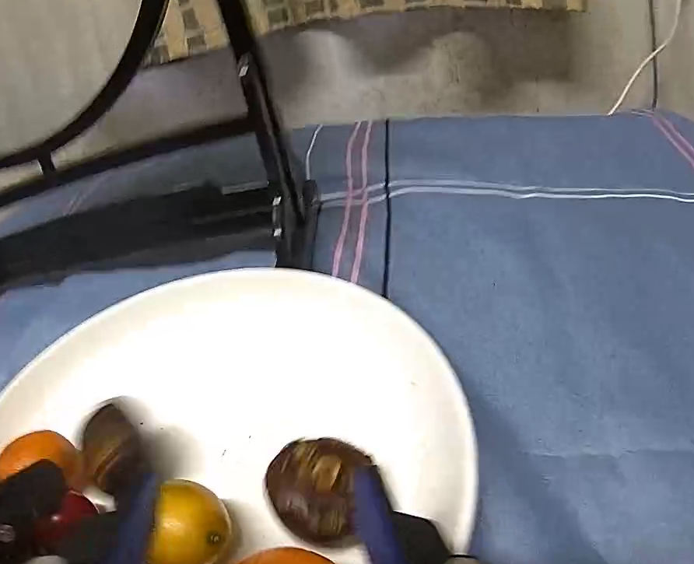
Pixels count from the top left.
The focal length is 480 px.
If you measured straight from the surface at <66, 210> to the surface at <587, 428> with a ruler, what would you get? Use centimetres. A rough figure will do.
54
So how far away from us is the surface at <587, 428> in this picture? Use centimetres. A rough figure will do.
19
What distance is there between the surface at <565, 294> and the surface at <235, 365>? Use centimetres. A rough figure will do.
20
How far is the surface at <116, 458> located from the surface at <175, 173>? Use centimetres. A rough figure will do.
38
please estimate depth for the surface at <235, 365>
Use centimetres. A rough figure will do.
25
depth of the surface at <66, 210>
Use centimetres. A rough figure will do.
48
